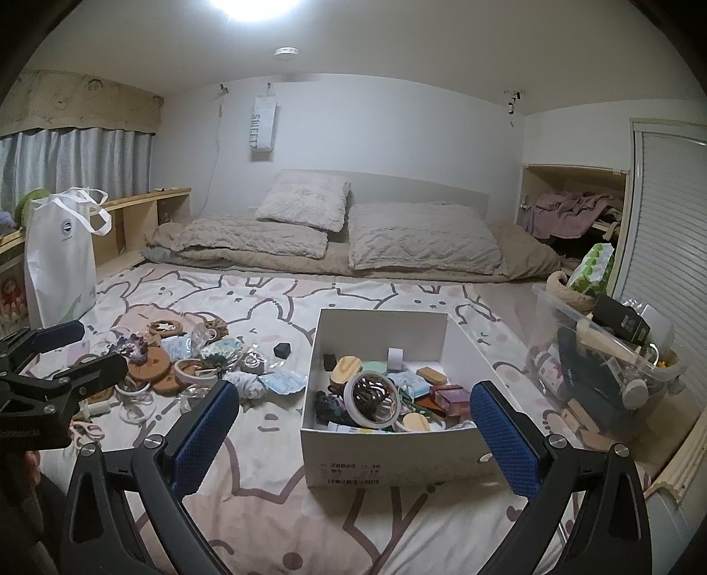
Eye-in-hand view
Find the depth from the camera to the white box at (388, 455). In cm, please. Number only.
25.3
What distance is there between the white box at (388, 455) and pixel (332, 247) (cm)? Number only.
94.3
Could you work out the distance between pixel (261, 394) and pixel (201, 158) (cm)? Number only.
142.4
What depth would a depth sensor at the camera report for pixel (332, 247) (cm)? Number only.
110.1
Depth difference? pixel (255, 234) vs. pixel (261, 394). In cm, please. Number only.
61.3
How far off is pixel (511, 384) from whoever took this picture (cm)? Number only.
48.7
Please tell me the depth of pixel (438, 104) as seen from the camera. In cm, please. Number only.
112.7
